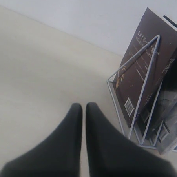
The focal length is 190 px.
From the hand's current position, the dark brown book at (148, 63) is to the right.
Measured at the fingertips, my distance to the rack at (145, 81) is 10.9 in.
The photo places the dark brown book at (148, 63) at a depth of 14.9 in.
